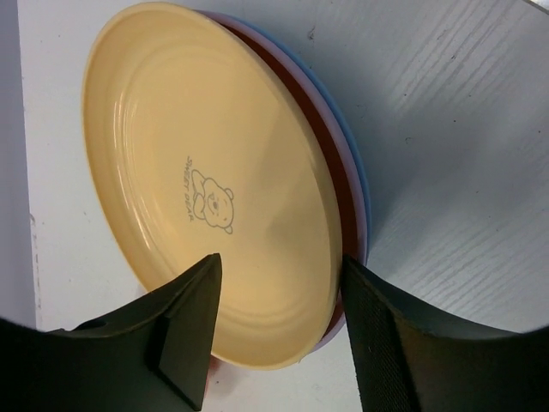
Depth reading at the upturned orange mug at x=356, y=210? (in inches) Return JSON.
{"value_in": null}
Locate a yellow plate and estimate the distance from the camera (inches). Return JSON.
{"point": [206, 163], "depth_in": 7.8}
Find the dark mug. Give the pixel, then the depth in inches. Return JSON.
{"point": null, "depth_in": null}
